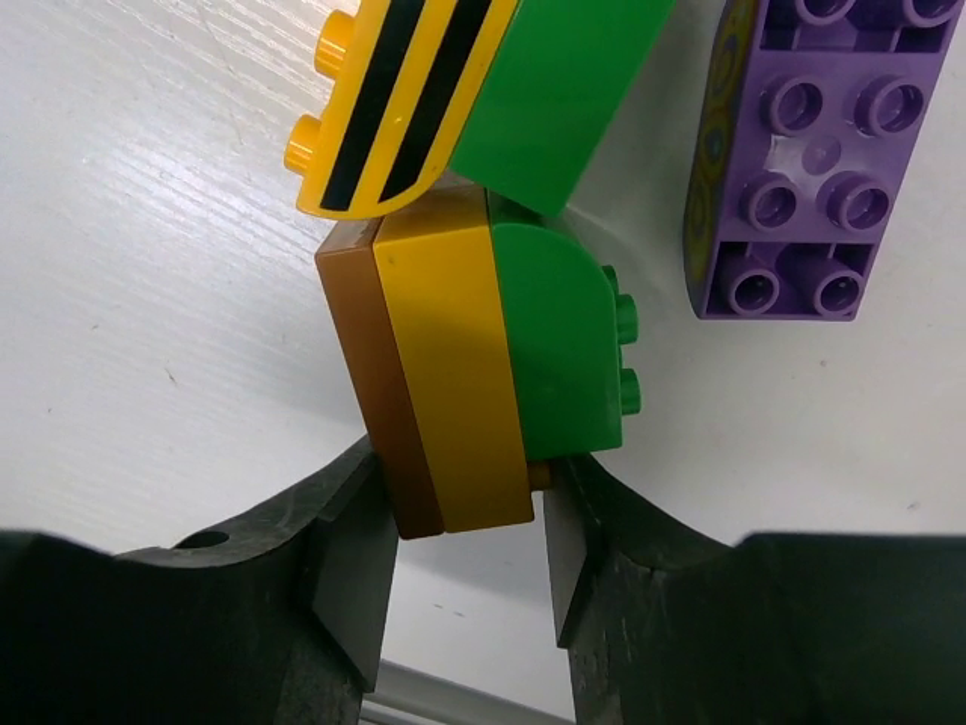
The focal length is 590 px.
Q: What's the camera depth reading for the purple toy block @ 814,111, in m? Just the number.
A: 0.095
